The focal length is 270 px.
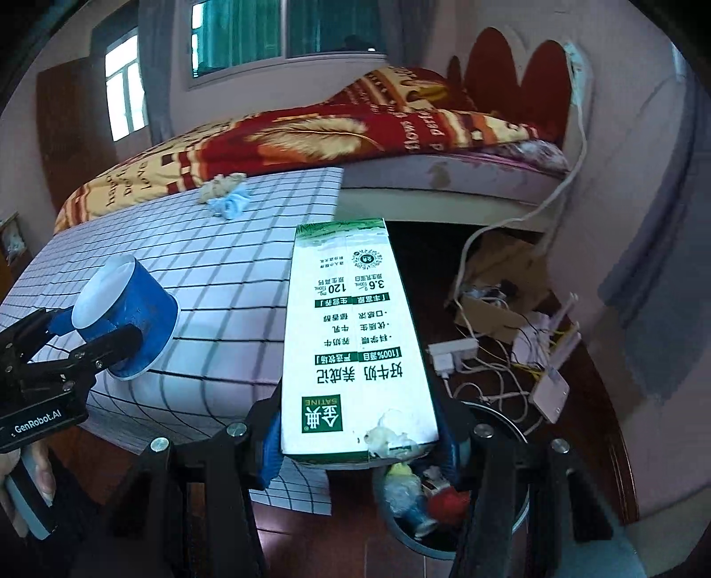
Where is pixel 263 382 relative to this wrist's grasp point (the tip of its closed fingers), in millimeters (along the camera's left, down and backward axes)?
(69, 18, -56)

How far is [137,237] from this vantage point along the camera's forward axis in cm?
39.9

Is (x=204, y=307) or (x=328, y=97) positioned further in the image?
(x=328, y=97)

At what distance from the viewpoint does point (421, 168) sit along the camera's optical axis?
607mm

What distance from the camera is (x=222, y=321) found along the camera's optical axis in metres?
0.229

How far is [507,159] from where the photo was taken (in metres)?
0.588

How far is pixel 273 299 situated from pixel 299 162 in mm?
458

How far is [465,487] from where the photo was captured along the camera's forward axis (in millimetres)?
62

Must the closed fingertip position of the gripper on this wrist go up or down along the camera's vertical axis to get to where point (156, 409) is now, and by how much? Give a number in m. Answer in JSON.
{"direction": "down", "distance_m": 0.059}

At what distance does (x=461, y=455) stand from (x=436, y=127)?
70.8cm

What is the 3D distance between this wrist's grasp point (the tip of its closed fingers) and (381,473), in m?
0.252

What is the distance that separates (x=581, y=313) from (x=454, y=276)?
485 mm

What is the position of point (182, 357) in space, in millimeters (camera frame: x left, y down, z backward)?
(152, 44, -199)

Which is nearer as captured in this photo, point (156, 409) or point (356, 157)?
point (156, 409)

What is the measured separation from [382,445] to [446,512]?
1.373ft

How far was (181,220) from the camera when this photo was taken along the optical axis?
418 millimetres

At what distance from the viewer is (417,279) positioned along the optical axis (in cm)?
95.0

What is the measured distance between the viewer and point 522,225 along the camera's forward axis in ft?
2.400

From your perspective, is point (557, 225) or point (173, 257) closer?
point (173, 257)

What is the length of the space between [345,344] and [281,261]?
0.214 metres

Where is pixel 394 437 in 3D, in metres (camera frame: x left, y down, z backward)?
(-0.012, 0.042, -0.080)

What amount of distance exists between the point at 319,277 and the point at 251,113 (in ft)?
7.153

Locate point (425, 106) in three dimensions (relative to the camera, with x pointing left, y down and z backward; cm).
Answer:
(-32.1, -95.5, -100.9)

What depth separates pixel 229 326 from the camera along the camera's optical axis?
0.736 ft

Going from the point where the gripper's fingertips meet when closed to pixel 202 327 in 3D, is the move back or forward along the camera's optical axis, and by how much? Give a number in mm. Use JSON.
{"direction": "forward", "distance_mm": 95}

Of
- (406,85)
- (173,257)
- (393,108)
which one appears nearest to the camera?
(173,257)

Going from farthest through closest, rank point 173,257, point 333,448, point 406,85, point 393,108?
1. point 406,85
2. point 393,108
3. point 173,257
4. point 333,448
